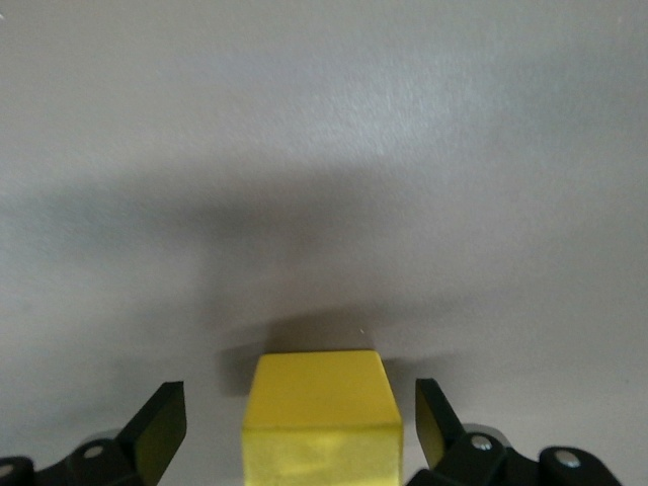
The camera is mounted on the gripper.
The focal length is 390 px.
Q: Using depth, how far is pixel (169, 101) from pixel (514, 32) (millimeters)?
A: ~126 millimeters
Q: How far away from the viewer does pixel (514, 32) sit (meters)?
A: ~0.139 meters
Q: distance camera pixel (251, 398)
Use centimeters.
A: ~13.4 centimeters
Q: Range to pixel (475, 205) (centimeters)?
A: ~15.1 centimeters
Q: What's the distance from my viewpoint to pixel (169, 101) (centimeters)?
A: ~14.1 centimeters
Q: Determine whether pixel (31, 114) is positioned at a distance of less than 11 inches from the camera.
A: yep
